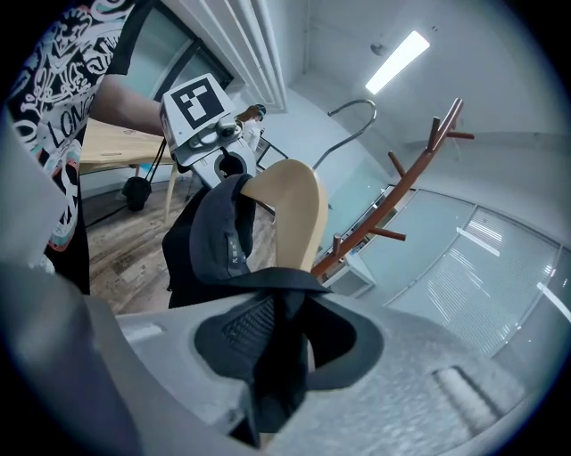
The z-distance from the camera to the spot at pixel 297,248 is eleven centimetres.
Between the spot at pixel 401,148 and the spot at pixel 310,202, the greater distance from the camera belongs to the spot at pixel 401,148.
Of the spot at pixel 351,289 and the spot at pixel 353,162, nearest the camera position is the spot at pixel 351,289.
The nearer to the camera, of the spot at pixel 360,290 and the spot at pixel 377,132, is the spot at pixel 360,290.
